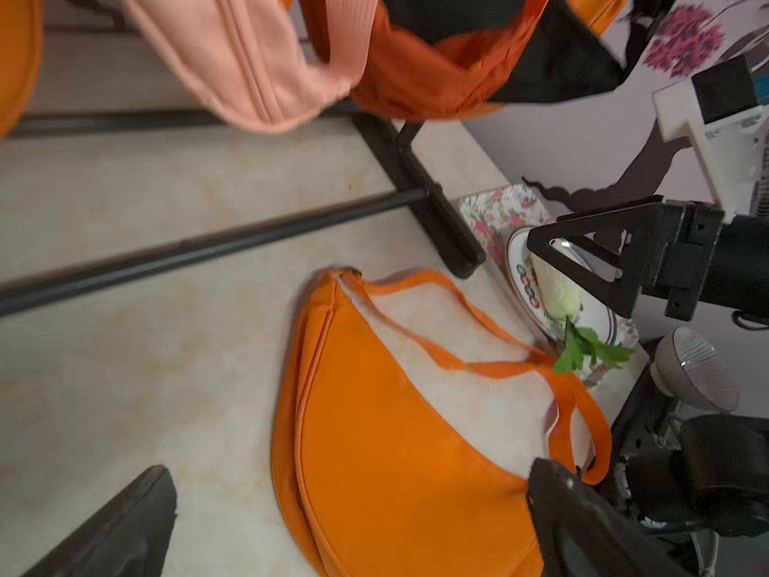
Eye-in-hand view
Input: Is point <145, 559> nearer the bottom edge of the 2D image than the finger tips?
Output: Yes.
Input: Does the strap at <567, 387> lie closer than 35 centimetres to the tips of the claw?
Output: No.
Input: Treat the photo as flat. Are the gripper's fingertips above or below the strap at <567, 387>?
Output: Below.
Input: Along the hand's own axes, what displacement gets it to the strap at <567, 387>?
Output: Right by 26.5 centimetres, down by 22.4 centimetres, forward by 28.2 centimetres.
